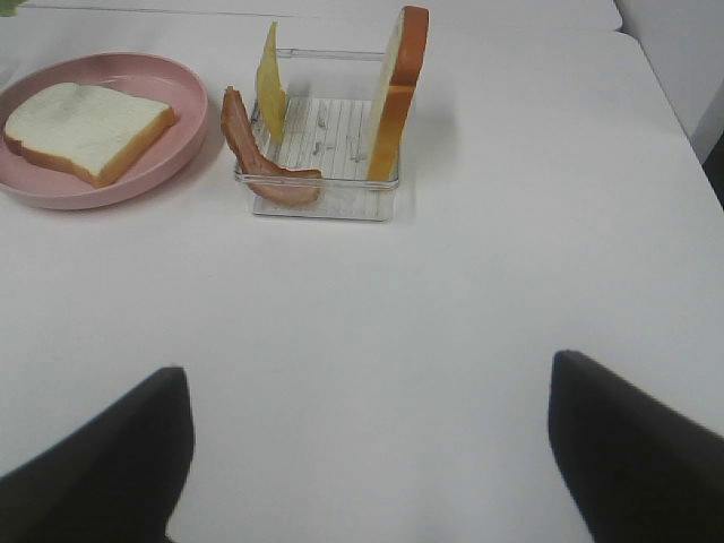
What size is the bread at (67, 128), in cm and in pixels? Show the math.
True size ~ 12.9 cm
Edges: (11, 114), (146, 149)
Size in pixels = sqrt((146 - 11)**2 + (149 - 114)**2) = 139 px
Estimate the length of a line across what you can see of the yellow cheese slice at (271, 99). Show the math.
True size ~ 8.8 cm
Edges: (265, 43), (276, 142)
Size in pixels = sqrt((276 - 265)**2 + (142 - 43)**2) = 100 px
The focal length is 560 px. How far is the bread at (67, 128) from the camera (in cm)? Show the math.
Depth = focal length * true size / size in pixels = 560 * 12.9 / 139 = 52.0 cm
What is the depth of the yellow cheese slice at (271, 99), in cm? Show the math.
Depth = focal length * true size / size in pixels = 560 * 8.8 / 100 = 49.3 cm
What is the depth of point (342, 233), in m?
0.47
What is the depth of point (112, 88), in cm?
58.3
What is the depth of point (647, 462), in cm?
8.4
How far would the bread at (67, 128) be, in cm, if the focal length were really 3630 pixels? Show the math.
Depth = focal length * true size / size in pixels = 3630 * 12.9 / 139 = 336.9 cm
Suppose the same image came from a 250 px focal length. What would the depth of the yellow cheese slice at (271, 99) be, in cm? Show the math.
Depth = focal length * true size / size in pixels = 250 * 8.8 / 100 = 22.0 cm
